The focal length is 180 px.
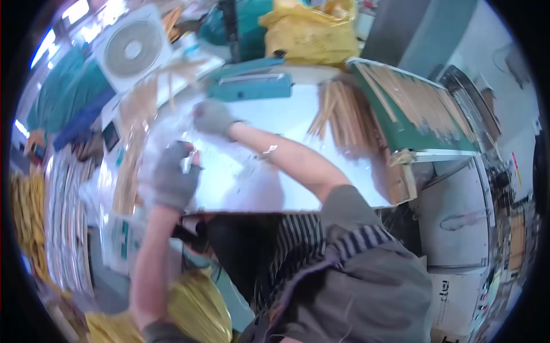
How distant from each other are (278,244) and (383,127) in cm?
45.2

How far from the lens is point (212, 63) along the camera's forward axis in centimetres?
52.1

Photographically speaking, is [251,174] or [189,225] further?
[189,225]

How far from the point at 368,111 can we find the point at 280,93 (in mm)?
325

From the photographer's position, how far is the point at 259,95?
22.71 inches

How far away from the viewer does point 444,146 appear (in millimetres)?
374

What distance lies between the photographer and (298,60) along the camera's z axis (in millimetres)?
531

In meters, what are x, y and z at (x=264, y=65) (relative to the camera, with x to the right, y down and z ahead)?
(-0.044, -0.347, 0.479)

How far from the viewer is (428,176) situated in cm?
61.7

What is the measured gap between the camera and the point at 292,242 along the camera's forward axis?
1.535 ft

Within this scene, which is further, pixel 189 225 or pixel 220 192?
pixel 189 225

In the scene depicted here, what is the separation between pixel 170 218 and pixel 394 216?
3.480 feet

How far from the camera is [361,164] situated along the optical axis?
49.9 centimetres

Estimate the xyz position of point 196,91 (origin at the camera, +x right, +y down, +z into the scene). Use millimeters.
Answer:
(-288, -292, 520)

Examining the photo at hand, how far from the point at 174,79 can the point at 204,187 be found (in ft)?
1.369

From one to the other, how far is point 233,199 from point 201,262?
577 mm

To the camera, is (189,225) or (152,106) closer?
(152,106)

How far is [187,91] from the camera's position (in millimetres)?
501

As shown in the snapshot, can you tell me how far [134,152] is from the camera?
1.353ft

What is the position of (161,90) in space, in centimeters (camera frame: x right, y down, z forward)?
(-41.7, -29.9, 47.1)

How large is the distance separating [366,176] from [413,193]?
16.1cm
